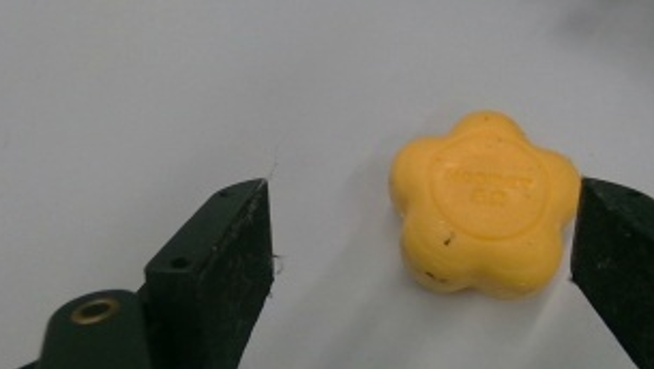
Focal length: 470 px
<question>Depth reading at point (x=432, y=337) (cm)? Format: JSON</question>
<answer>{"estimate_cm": 15.8}</answer>
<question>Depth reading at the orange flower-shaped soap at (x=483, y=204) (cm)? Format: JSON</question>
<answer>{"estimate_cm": 14.2}</answer>
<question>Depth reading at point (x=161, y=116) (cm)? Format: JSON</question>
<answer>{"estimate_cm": 21.7}</answer>
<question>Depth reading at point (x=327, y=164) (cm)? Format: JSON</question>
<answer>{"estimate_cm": 19.5}</answer>
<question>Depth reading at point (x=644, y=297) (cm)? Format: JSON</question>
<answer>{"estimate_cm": 7.3}</answer>
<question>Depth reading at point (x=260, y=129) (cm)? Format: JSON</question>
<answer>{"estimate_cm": 20.7}</answer>
